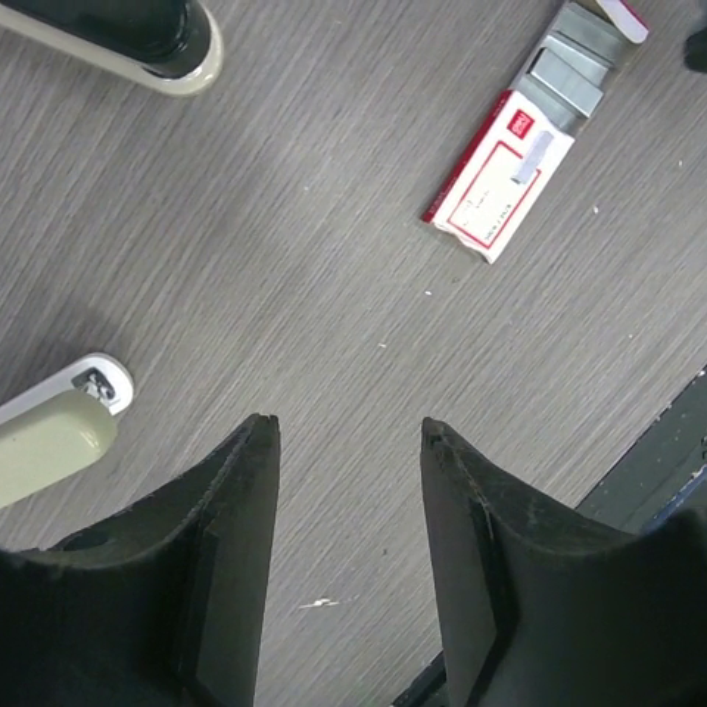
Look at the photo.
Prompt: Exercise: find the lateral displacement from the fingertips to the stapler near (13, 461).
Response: 5 in to the left.

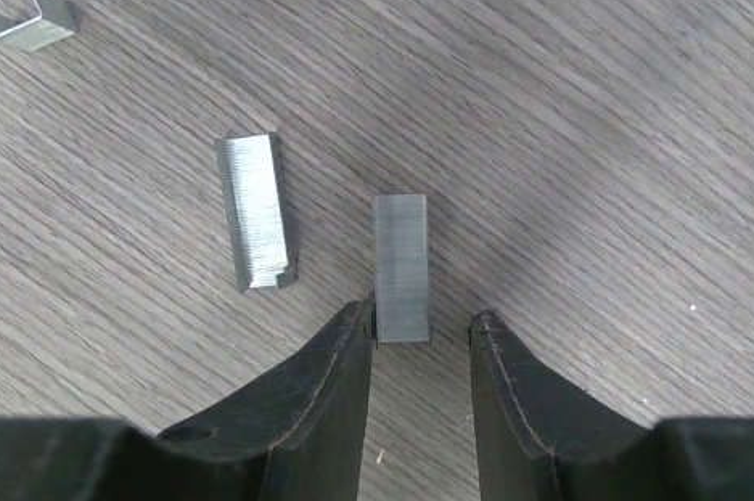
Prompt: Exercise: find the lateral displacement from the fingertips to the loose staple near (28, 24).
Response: 3 in to the left.

